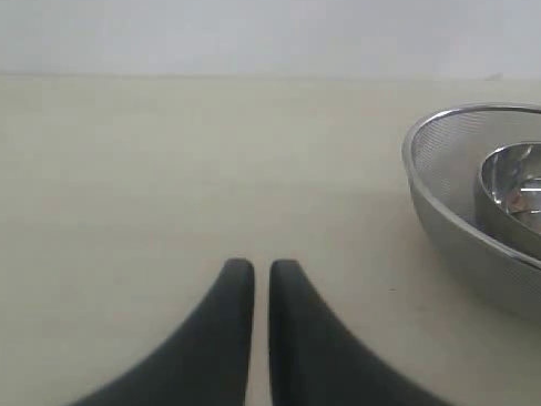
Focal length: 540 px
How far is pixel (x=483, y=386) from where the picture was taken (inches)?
~12 in
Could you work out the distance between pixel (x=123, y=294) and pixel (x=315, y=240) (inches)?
~6 in
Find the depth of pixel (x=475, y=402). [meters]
~0.30 m
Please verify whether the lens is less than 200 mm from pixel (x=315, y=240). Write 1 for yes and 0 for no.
0
